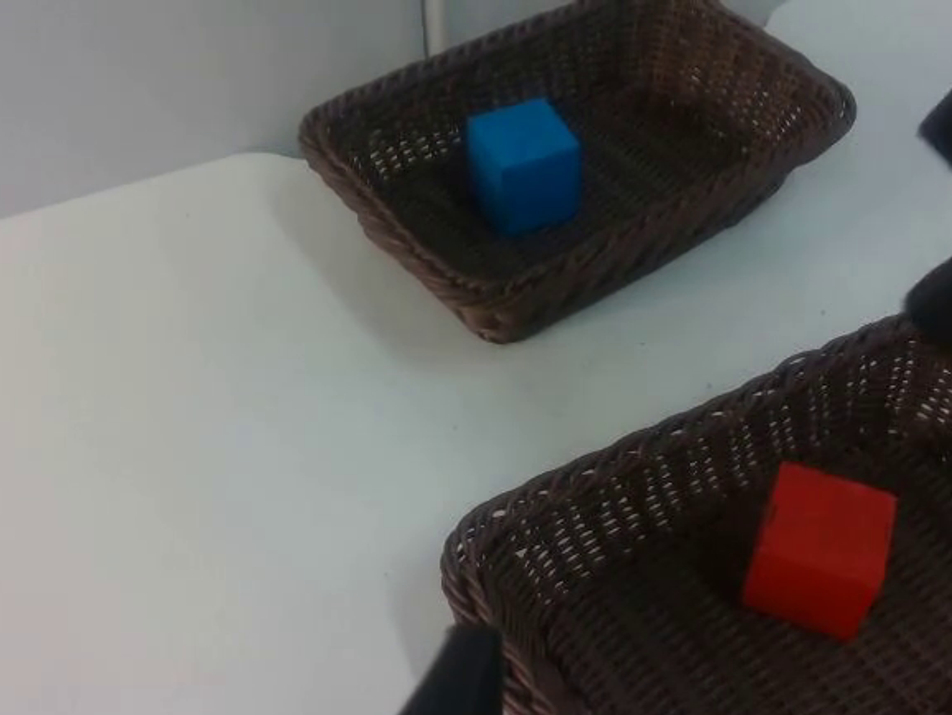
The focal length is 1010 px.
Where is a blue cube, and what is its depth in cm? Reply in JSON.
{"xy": [524, 155], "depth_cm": 56.2}
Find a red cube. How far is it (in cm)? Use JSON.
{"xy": [817, 567], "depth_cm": 41.7}
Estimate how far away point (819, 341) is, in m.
0.576
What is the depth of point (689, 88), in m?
0.669
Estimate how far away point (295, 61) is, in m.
0.637
